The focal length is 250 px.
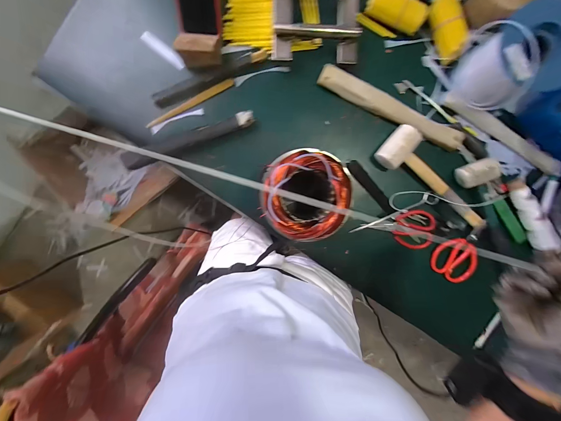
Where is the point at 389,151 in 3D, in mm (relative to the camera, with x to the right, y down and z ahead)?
(231, -126, 528)

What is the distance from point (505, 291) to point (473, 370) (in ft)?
0.337

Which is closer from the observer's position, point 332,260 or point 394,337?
point 332,260

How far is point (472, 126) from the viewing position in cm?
55.0

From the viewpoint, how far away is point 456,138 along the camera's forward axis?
1.756 ft

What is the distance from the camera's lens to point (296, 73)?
1.821ft

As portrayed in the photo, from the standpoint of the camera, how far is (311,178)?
0.532 meters

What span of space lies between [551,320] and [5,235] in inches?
71.80

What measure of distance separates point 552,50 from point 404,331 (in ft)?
3.848

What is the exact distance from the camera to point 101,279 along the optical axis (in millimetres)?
1262

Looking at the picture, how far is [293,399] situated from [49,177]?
3.371 ft

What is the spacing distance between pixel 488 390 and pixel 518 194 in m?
0.469

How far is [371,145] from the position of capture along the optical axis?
1.823ft

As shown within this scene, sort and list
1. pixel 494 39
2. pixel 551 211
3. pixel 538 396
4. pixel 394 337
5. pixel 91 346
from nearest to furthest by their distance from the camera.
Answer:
pixel 538 396, pixel 494 39, pixel 551 211, pixel 91 346, pixel 394 337

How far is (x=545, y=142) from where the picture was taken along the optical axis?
518 mm

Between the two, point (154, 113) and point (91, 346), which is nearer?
point (154, 113)

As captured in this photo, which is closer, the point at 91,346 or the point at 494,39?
the point at 494,39

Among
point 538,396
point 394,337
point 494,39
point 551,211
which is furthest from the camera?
point 394,337

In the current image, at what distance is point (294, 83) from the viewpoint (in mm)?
559

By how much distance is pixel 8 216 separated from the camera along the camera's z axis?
115.3 centimetres

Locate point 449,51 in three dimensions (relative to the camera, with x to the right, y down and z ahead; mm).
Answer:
(356, -334, 522)

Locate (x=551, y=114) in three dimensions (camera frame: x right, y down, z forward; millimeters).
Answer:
(532, -188, 488)

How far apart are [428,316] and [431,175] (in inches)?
12.65
